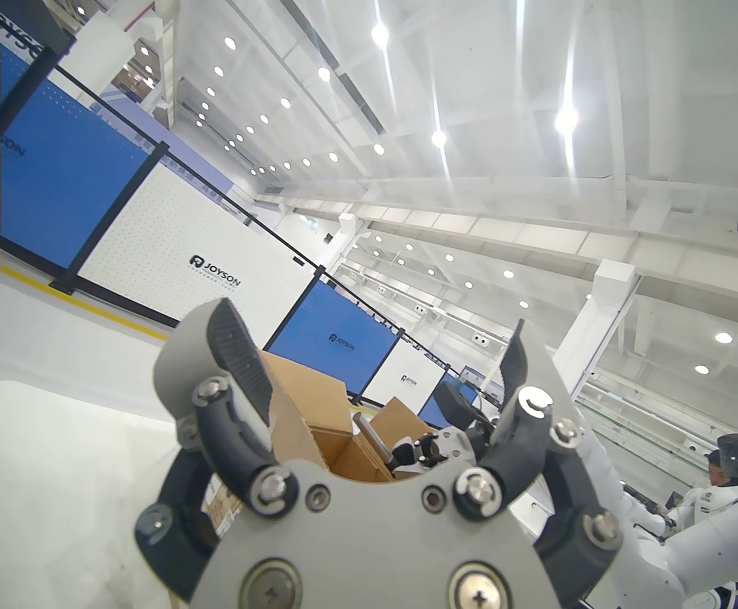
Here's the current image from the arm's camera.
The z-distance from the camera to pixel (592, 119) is 5.73 metres.
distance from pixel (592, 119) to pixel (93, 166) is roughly 8.42 metres
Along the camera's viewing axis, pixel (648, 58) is 4.25 metres out.
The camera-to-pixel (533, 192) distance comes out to 8.09 metres.
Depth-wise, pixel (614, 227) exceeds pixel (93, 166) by 5.44 metres.
